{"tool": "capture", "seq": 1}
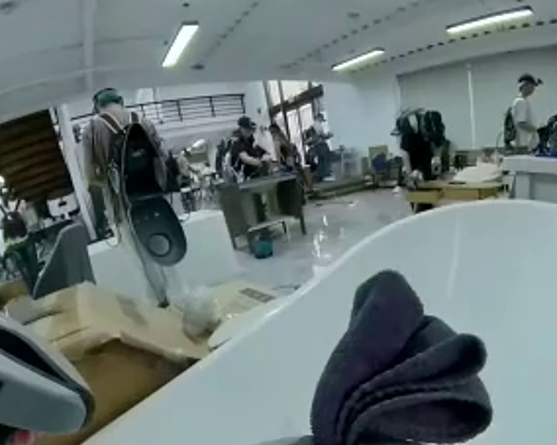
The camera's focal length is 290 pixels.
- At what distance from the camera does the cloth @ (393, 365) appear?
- ~88 millimetres.
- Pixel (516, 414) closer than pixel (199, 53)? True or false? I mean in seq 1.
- True.
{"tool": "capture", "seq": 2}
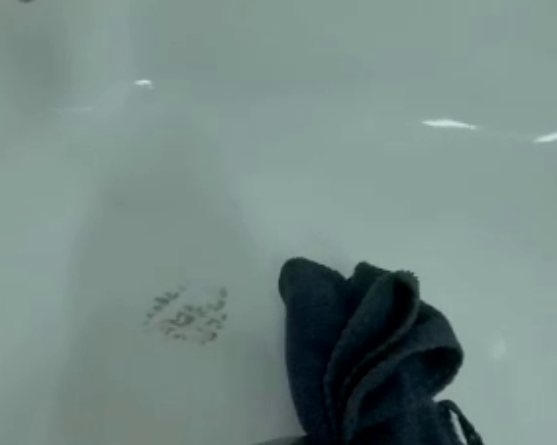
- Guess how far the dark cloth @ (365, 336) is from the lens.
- ~99 millimetres.
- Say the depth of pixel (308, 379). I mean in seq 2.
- ~101 millimetres.
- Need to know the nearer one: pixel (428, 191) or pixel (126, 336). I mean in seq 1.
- Pixel (126, 336).
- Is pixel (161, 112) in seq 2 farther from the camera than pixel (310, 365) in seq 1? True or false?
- False.
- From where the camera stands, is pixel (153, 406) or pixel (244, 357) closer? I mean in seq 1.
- Pixel (153, 406).
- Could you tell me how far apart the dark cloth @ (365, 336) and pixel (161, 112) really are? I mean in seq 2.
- ~279 millimetres.
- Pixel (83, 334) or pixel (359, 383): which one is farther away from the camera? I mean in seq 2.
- Pixel (83, 334).
